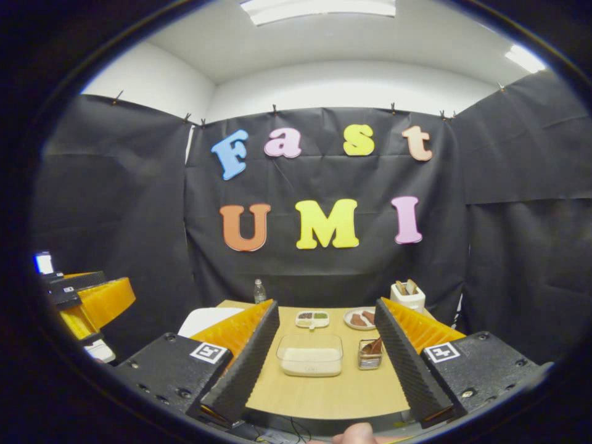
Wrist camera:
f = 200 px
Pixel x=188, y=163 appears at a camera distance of 1.16 m.
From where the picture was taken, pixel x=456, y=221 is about 0.93 m away.
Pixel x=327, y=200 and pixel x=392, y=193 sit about 0.39 m from each other.
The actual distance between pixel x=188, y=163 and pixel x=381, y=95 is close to 1.53 m.
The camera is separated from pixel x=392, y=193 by 1.06 m.
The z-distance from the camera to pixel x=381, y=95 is 1.13 m.
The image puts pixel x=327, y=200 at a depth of 1.13 m.
